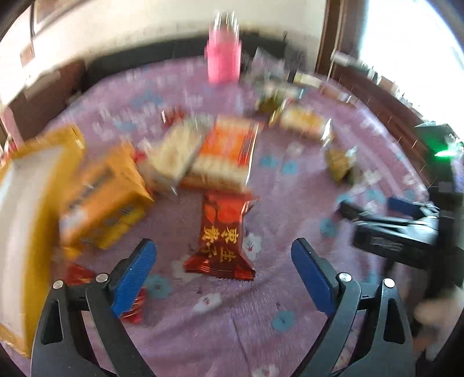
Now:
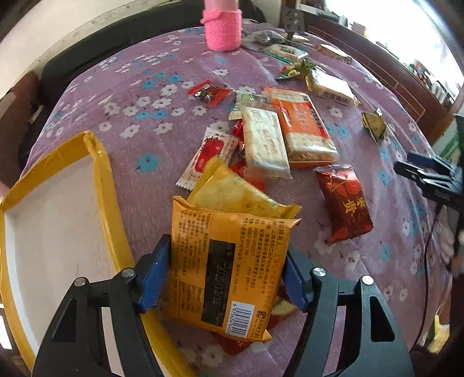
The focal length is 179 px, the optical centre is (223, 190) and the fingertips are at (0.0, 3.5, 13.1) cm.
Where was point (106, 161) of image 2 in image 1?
[79, 152]
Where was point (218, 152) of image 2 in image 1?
[139, 161]
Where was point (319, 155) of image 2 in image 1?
[222, 180]
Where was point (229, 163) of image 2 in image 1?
[141, 170]
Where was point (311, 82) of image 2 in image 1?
[279, 116]
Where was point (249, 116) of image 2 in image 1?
[171, 133]
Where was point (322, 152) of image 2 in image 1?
[227, 177]
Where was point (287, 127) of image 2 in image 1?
[203, 149]
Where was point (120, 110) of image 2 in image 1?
[110, 116]
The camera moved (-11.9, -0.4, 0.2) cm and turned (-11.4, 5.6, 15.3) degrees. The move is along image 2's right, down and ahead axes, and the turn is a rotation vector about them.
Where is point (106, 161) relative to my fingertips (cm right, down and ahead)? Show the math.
Match in image 1: (79, 152)
Lens distortion: too large to triangulate
Depth by eye: about 16.2 cm
Right of the camera: about -12.6 cm
Down from the camera: about -3.1 cm
From the fingertips = (right, down, depth) - fingertips = (-12.6, -3.1, 16.2) - (0.0, 3.5, 13.1) = (-12.6, -6.6, 3.1) cm
Is that point where the fingertips would close? no
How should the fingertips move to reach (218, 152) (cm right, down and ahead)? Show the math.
Match in image 1: (139, 161)
Lens distortion: too large to triangulate
Depth by eye: about 16.5 cm
Right of the camera = (x - centre x) * depth / focal length = (218 - 223) * 16.5 / 179 = -0.5 cm
Down from the camera = (y - centre y) * depth / focal length = (152 - 190) * 16.5 / 179 = -3.5 cm
From the fingertips = (right, down, depth) - fingertips = (-0.5, -3.5, 16.5) - (0.0, 3.5, 13.1) = (-0.5, -7.0, 3.4) cm
Is that point where the fingertips would close? no
